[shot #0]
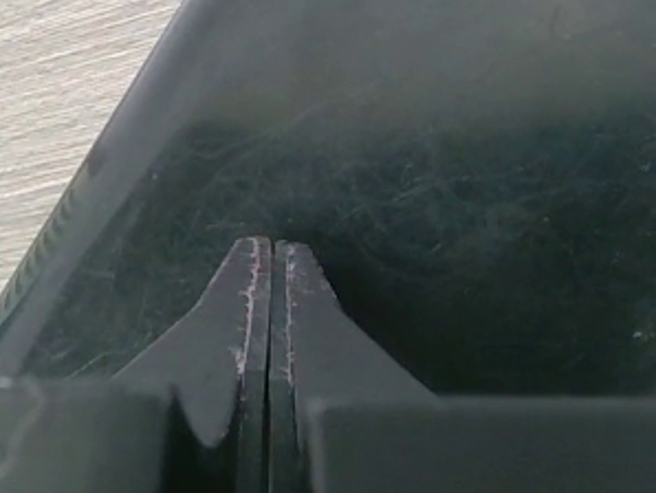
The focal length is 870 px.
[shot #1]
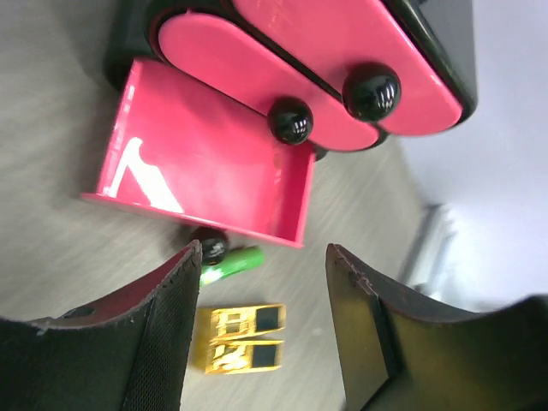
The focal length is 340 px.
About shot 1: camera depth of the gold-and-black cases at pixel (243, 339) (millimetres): 271
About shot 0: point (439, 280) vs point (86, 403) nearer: point (86, 403)
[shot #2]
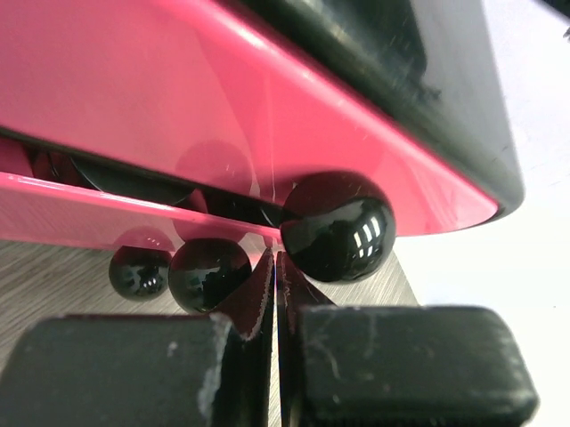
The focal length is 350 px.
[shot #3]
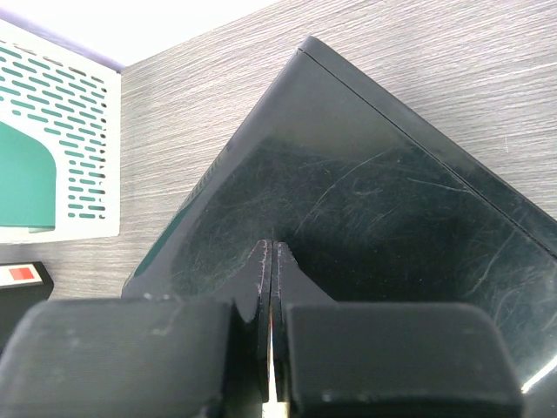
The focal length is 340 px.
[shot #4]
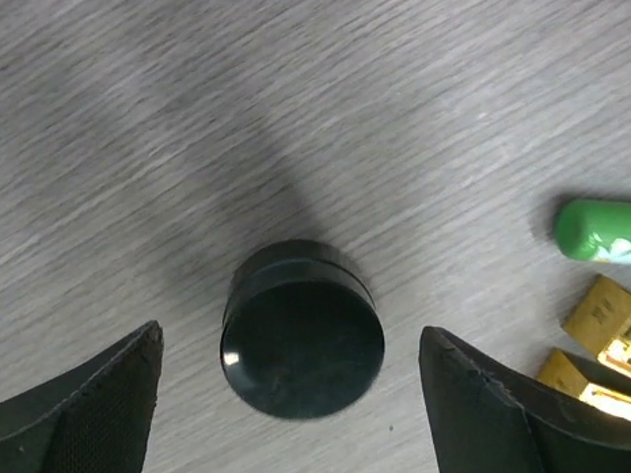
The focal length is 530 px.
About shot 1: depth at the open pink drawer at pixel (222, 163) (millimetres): 290
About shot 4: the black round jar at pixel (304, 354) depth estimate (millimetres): 141
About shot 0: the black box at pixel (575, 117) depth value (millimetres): 137
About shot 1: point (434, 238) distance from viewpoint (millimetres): 628
